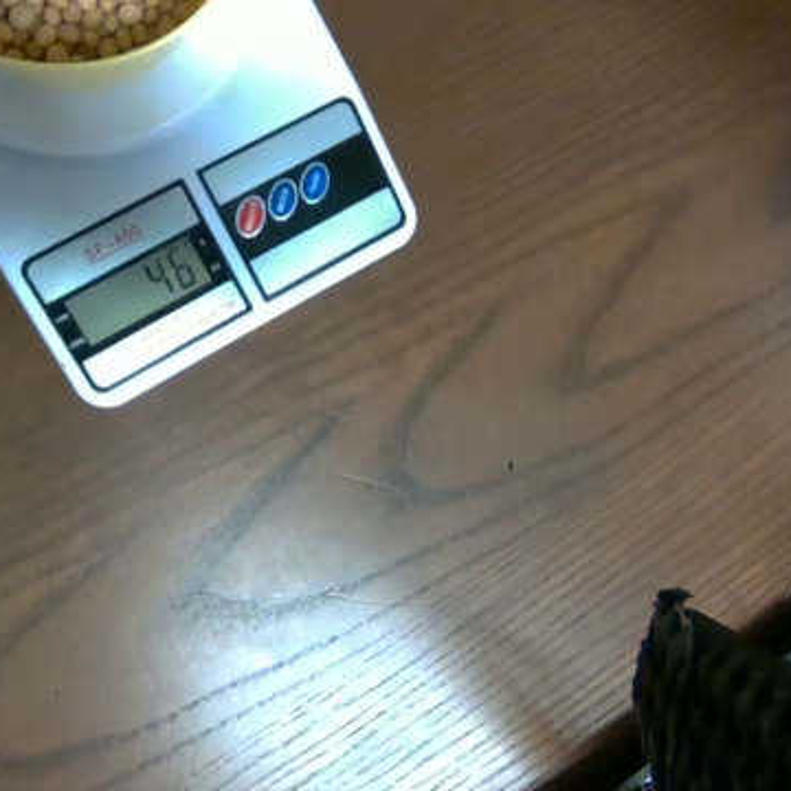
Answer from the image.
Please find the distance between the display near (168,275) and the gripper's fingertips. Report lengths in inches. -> 8 inches
